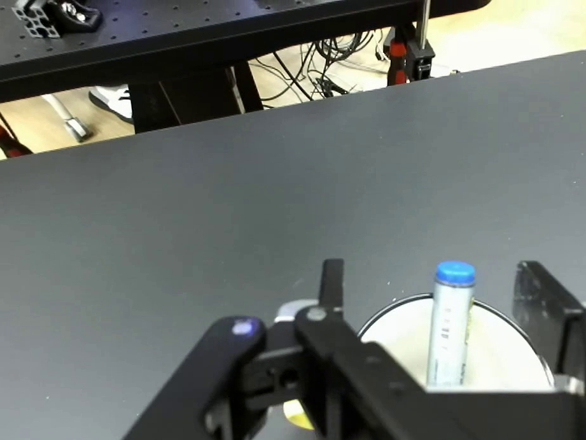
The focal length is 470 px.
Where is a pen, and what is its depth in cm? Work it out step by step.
Location: (450, 332)
Endpoints: (431, 324), (467, 328)
Span in pixels = sqrt((467 - 431)^2 + (328 - 324)^2) = 36 px
Physical span: about 1.4 cm
Distance = focal length * physical span / span in pixels = 470 * 1.4 / 36 = 18.3 cm
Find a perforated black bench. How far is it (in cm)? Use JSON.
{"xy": [148, 38], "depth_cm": 44.4}
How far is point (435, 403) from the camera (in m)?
0.082
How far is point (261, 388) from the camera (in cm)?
11.4
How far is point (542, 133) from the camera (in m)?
0.396
